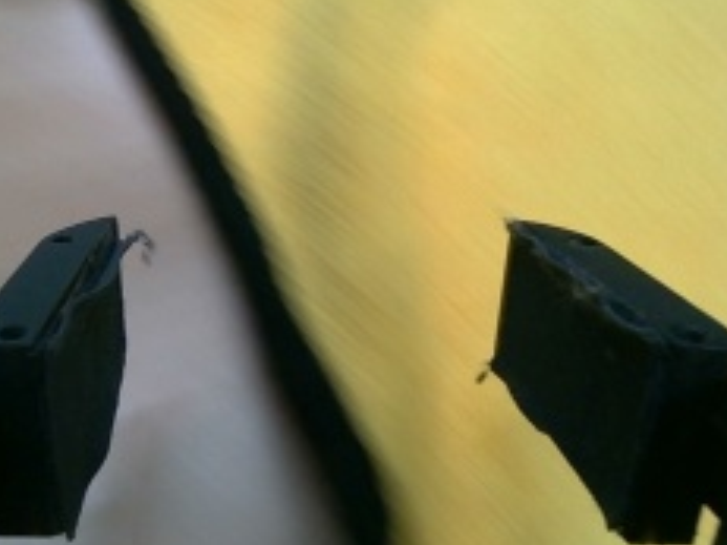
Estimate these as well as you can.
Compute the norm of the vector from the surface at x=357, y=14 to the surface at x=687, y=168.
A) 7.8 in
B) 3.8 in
B)
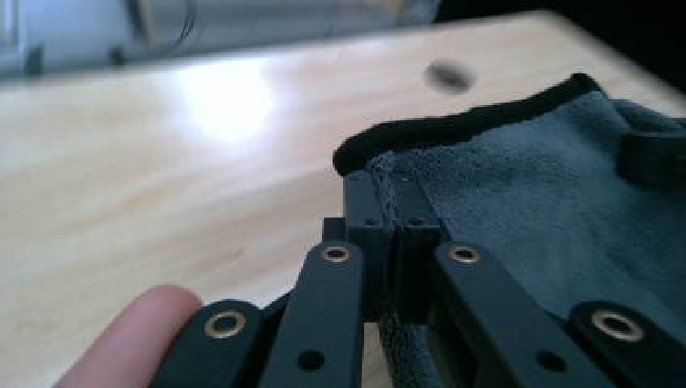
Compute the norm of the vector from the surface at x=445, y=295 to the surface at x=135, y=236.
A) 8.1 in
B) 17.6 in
A)
